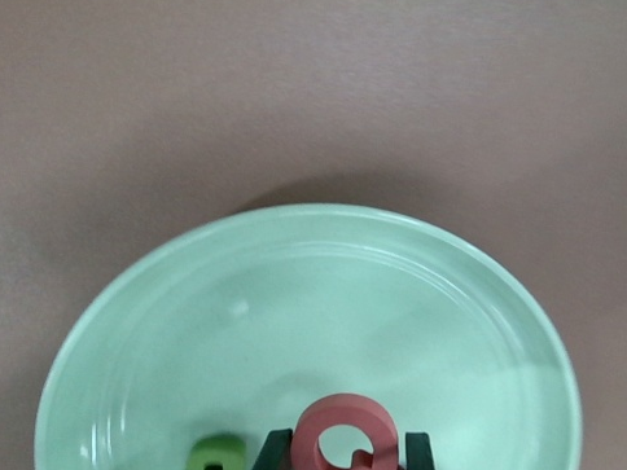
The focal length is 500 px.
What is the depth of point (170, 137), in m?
0.172
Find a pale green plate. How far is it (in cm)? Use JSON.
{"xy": [270, 311], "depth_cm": 18.8}
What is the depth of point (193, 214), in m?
0.180
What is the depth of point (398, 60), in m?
0.173
